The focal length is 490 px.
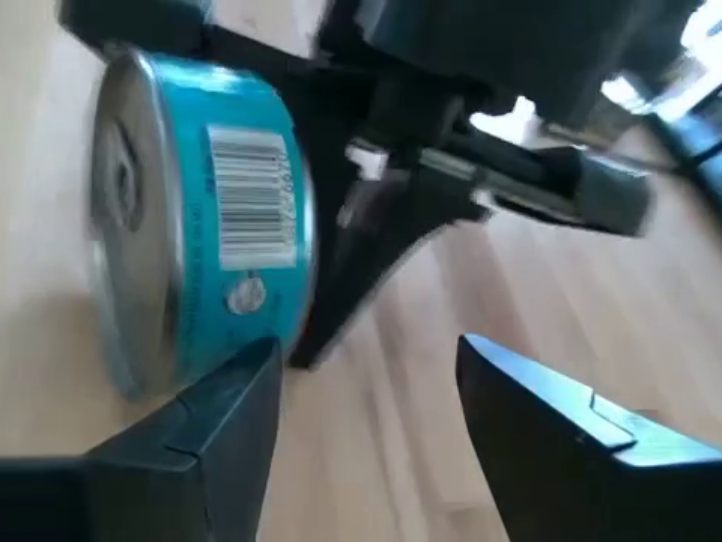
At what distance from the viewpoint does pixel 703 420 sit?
0.291 metres

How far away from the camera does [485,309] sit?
248 millimetres

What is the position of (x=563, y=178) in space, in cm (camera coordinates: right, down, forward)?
(6.3, -2.9, 15.7)

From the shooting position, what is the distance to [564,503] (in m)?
0.068

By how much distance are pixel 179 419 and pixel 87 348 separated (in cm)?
9.5

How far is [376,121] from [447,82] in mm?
21

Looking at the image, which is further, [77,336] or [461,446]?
[461,446]

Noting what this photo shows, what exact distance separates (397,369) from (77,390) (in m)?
0.115

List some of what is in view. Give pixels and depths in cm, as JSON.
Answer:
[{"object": "tin", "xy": [193, 226], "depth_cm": 9.3}]

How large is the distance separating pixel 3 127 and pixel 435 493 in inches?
8.03

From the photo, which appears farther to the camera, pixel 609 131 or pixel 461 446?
pixel 609 131

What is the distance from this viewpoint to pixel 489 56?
0.104 meters

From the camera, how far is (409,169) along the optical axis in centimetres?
14.1

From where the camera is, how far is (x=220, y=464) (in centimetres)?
6.3

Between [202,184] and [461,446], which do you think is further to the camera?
[461,446]

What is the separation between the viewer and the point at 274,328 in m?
0.108

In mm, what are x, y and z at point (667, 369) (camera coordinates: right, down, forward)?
(183, 59, 303)

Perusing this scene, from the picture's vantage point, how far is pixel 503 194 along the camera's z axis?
160 millimetres
